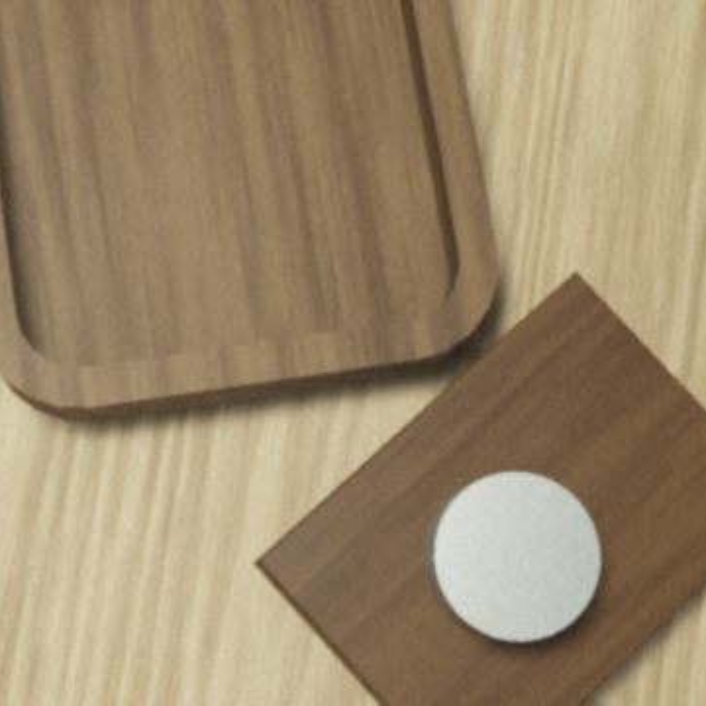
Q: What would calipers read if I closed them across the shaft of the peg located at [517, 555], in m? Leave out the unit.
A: 0.03
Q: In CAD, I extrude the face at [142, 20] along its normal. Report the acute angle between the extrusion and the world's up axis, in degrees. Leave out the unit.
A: 0
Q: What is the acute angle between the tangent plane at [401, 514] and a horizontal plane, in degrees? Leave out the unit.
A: 0
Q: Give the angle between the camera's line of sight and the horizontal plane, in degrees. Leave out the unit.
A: 78
